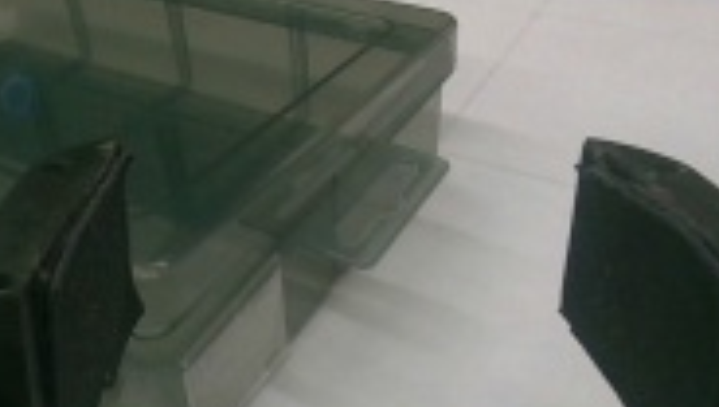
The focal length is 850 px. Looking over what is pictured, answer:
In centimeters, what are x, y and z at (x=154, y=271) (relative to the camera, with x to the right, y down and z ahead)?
(-3.5, 1.2, 14.3)

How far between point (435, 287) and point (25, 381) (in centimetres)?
15.5

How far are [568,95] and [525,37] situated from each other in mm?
42

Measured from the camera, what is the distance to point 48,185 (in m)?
0.090

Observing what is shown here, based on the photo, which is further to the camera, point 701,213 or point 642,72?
point 642,72

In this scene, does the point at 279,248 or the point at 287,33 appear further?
the point at 287,33

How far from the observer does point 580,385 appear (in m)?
0.193

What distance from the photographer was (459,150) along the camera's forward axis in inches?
10.44

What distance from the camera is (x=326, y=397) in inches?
7.52

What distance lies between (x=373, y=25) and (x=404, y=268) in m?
0.069

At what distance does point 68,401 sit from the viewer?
0.079 metres

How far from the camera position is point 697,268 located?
8.3 cm

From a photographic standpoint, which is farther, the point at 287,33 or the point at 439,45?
the point at 287,33

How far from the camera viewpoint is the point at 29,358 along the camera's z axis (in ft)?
0.233

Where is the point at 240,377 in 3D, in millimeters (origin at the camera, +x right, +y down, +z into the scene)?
(-26, 37, 181)

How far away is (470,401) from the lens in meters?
0.190

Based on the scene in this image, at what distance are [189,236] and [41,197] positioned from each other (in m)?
0.064

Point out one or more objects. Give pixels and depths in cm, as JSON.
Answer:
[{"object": "box", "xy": [44, 107], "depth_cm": 23.7}]
